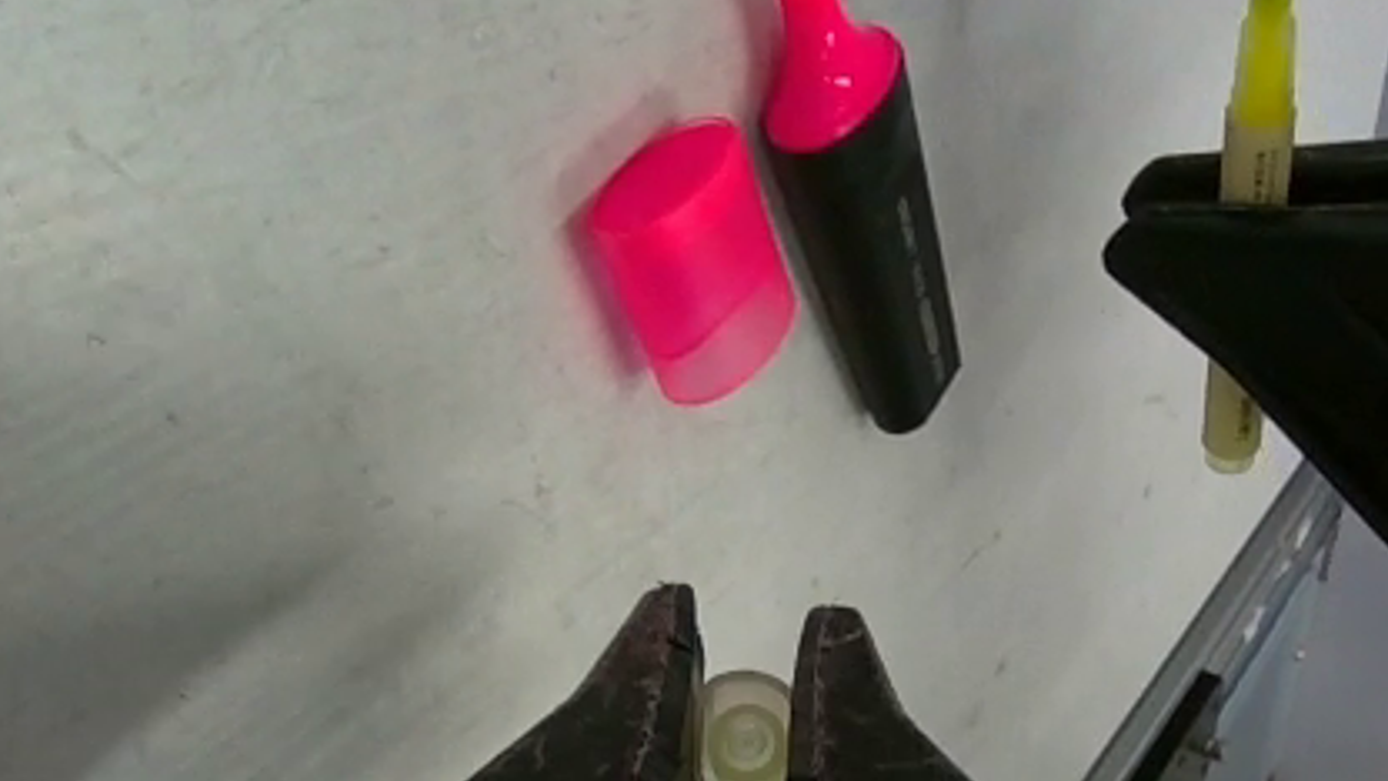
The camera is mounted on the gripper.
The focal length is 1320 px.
Operator: the glossy pink cap, width
Tell me briefly. If something is missing from the image, reply "skip".
Robot: Best guess: 2.3 cm.
